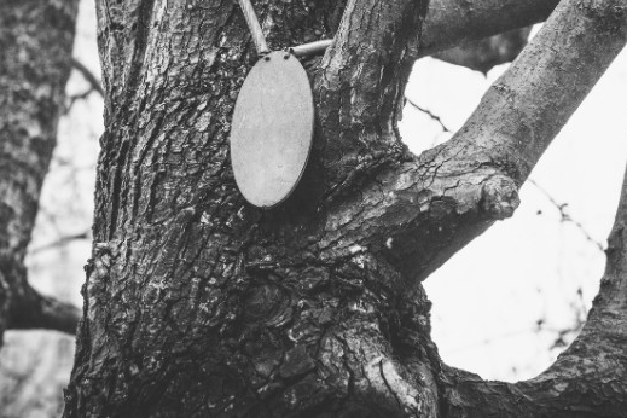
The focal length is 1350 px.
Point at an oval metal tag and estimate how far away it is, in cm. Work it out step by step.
Pixel: (272, 129)
Opposite edges: (262, 207), (282, 51)
Apparent size = sqrt((282 - 262)^2 + (207 - 51)^2) = 157 px
True size: about 12.0 cm
Distance = focal length * true size / apparent size = 1350 * 12.0 / 157 = 103.2 cm
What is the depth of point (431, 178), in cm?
100.9
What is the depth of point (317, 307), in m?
0.985
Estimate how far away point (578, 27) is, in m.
1.047
